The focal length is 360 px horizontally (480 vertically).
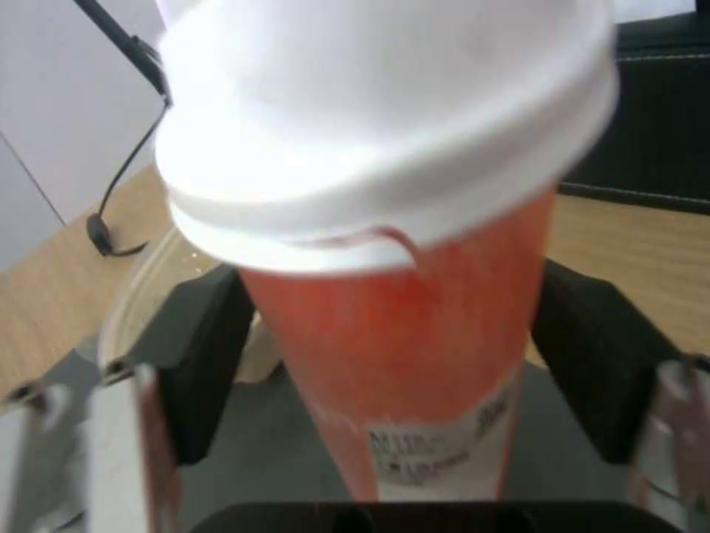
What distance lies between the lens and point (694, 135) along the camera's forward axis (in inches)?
9.81

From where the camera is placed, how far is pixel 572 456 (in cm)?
18.7

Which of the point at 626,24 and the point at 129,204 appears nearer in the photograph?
the point at 626,24

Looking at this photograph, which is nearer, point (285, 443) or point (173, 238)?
point (285, 443)

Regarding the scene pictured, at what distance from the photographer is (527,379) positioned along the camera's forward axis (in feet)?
0.71

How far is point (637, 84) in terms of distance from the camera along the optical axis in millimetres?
252

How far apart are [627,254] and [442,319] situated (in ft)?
0.89

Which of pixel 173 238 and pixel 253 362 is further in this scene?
pixel 173 238

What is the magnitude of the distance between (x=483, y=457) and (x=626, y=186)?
0.28 meters

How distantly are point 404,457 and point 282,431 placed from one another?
0.17 meters

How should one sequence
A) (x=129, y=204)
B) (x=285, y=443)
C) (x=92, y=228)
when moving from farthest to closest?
(x=129, y=204)
(x=92, y=228)
(x=285, y=443)

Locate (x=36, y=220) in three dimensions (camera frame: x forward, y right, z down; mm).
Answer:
(856, -766, -79)

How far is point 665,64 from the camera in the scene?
23.9 cm

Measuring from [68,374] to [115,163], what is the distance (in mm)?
728

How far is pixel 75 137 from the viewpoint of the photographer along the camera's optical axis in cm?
84.7

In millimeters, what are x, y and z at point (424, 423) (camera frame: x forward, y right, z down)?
(76, 15, 25)

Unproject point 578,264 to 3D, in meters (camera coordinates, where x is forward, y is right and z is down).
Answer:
(0.266, 0.166, 0.000)

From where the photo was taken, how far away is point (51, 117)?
0.81 meters

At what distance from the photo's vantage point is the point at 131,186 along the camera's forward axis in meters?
0.57

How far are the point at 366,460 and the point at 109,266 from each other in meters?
0.46

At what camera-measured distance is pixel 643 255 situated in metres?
0.26

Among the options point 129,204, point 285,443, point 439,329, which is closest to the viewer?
point 439,329

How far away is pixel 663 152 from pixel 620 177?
29 mm
